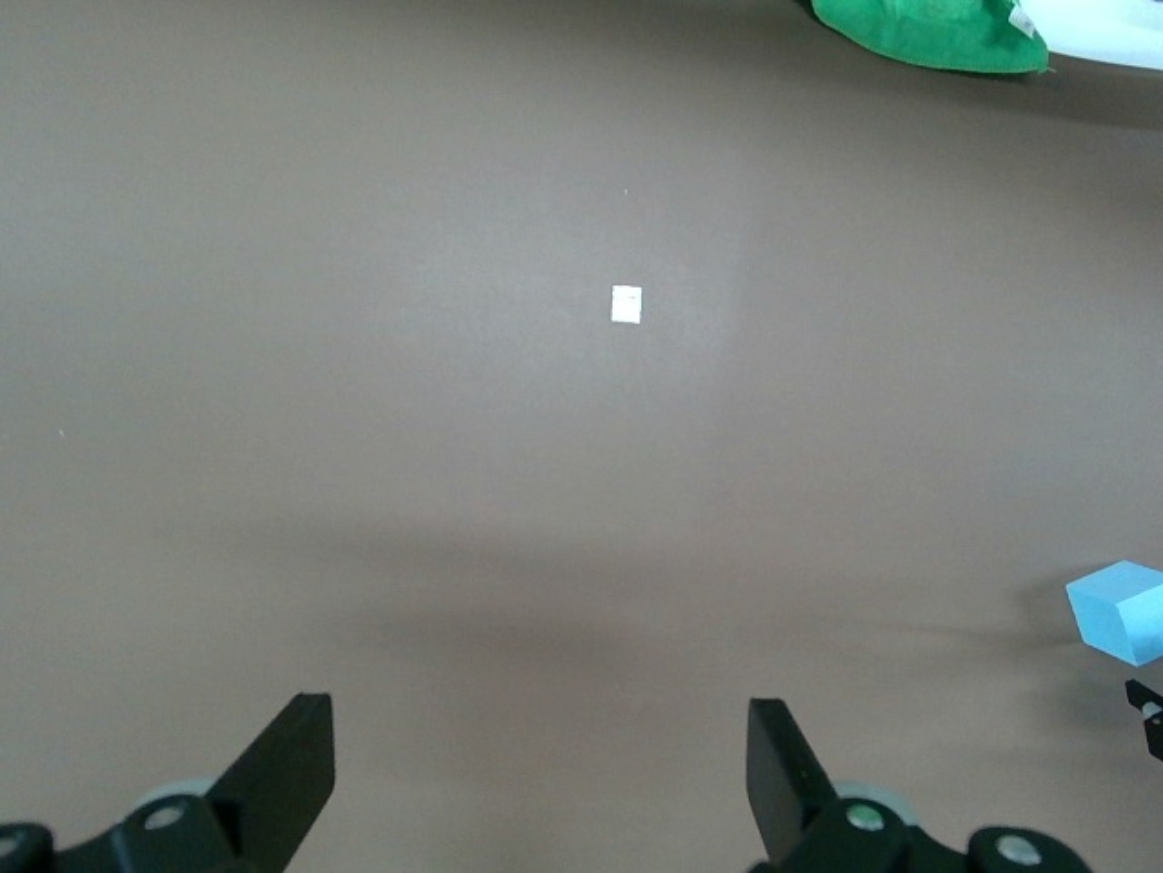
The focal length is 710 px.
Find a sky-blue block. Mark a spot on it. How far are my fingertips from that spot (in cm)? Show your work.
Where the fingertips would meet: pixel (542, 711), depth ~ 16.4 cm
Sky-blue block: pixel (1116, 601), depth ~ 58.1 cm
Ahead = object depth - fingertip depth = 58.1 - 16.4 = 41.7 cm
Right of the fingertips ~ 45.2 cm
Down from the fingertips ~ 6.8 cm
Total distance = sqrt(ahead**2 + right**2 + down**2) = sqrt(41.7**2 + 45.2**2 + 6.8**2) = 61.9 cm
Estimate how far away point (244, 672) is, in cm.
60.1
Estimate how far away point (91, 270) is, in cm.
56.4
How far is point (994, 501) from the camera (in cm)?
63.2
